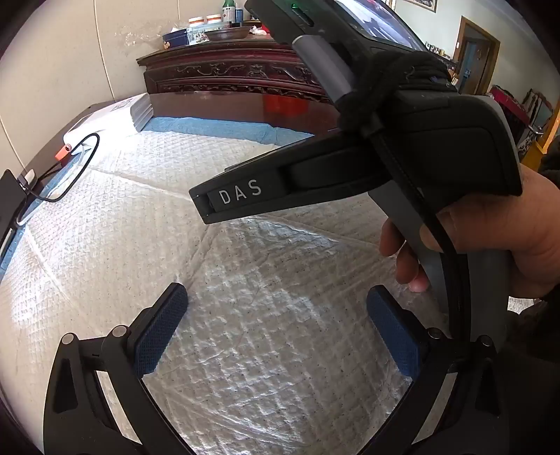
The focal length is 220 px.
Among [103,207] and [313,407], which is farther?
[103,207]

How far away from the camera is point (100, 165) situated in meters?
0.185

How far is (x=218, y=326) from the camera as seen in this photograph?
0.327 ft

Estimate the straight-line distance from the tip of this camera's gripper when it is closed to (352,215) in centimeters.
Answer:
6.9

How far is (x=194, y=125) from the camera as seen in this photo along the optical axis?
218mm

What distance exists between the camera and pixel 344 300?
0.354 feet

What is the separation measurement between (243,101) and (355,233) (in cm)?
23.6

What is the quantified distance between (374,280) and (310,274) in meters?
0.038

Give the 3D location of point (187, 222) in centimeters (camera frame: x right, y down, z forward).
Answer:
(-6.1, -0.5, 13.7)

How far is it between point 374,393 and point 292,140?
20.8 cm

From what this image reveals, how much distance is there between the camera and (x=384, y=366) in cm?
8.5

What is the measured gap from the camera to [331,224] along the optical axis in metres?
0.137

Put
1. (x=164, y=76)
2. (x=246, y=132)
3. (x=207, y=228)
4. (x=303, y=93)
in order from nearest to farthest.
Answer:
(x=207, y=228) → (x=246, y=132) → (x=303, y=93) → (x=164, y=76)

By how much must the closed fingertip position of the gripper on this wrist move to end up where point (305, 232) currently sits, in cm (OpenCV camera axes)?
(1.7, -3.3, 0.3)

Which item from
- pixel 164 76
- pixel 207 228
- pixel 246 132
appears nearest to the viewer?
pixel 207 228

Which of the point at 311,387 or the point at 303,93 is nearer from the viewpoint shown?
the point at 311,387

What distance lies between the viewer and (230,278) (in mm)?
116

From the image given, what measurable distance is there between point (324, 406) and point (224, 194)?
108 millimetres

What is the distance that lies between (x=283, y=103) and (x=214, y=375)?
0.295 metres

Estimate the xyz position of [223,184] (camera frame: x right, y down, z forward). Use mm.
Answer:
(-21, -17, 81)

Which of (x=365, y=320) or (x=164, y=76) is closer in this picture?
(x=365, y=320)

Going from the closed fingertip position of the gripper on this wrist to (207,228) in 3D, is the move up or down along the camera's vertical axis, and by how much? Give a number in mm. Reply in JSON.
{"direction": "up", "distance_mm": 35}

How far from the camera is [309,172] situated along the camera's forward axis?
60 millimetres

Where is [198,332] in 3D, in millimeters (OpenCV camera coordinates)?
(-41, 53, 97)

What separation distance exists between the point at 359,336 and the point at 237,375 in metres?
0.064

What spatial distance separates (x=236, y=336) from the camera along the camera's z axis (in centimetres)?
9.7

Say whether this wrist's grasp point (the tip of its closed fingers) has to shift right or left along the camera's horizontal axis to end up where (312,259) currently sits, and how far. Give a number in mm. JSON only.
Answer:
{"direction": "right", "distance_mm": 20}
